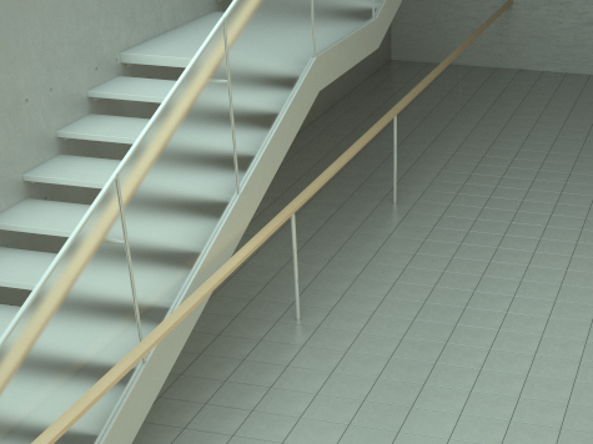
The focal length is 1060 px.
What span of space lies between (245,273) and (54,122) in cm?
184

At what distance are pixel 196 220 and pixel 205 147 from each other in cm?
42

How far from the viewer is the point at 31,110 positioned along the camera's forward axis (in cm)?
780

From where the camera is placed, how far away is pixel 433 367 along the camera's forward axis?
7.27 meters

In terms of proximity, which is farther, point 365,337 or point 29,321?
point 365,337

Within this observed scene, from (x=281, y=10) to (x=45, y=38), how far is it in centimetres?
160

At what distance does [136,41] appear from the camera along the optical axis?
9124 millimetres

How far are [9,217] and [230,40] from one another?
1856mm

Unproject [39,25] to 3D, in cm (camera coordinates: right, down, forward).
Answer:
(-166, -121, 787)

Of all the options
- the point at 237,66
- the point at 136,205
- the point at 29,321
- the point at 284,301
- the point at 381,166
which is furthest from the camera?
the point at 381,166

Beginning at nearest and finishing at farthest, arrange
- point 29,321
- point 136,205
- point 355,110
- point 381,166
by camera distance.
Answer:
point 29,321
point 136,205
point 381,166
point 355,110

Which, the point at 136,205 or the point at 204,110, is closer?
the point at 136,205

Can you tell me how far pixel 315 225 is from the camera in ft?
32.6

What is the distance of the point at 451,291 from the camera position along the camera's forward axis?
848 cm

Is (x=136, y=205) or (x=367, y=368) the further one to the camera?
(x=367, y=368)

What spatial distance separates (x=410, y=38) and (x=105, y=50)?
794 cm

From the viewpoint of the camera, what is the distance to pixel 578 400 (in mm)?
6743

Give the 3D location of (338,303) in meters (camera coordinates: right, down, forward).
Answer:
(0.32, 0.62, 8.32)

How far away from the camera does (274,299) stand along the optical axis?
8.41 m

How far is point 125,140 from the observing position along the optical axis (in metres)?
7.90

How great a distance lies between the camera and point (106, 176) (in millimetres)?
7624

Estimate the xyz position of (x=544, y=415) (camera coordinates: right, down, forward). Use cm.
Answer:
(156, 118, 658)

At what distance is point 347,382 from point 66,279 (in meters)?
2.43
